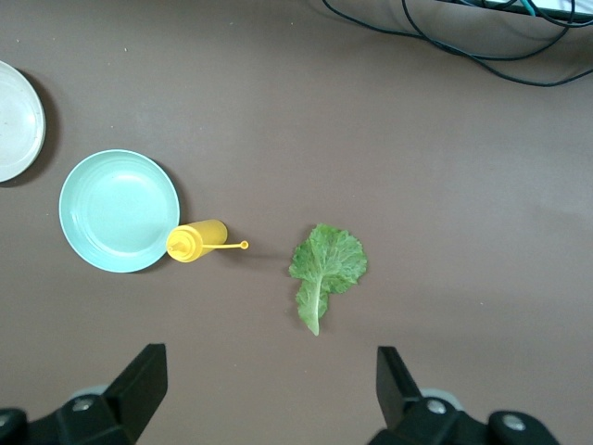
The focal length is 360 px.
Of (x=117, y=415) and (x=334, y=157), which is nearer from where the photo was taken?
(x=117, y=415)

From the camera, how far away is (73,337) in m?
0.621

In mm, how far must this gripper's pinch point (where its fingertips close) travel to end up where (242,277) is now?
448

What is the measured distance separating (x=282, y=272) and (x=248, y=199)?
132mm

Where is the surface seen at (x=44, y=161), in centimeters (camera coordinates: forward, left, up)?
(59.6, 42.6, 10.5)

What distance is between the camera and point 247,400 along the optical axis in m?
0.621

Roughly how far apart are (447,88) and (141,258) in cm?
56.6

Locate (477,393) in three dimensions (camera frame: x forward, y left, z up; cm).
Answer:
(60.6, -30.5, -28.9)

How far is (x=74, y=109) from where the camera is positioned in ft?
1.929

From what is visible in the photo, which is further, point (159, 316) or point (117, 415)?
point (159, 316)

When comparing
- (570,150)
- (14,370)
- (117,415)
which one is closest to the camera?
(117,415)

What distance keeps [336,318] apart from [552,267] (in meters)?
0.366

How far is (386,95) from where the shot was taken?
0.572 metres

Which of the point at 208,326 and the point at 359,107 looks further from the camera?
the point at 208,326

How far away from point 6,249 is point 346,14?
2.269 feet

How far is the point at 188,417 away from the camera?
626 mm

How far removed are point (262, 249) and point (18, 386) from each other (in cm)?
50.1

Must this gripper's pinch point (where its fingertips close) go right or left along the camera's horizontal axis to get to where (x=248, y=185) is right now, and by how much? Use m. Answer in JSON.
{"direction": "left", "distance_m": 0.071}

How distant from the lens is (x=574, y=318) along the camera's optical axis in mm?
591

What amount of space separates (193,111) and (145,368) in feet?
1.721

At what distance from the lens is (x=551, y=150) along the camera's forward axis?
571 mm

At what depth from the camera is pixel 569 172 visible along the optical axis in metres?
0.573

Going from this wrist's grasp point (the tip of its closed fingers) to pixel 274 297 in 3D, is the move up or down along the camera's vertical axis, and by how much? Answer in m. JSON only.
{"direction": "down", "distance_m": 0.063}

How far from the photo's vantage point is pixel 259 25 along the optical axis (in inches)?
22.38

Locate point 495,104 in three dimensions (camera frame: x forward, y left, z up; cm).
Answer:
(56.8, -31.3, 19.1)

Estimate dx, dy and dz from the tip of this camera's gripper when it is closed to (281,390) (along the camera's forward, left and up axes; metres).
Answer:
(0.453, 0.020, -0.228)

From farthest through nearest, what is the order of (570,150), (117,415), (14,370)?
1. (14,370)
2. (570,150)
3. (117,415)
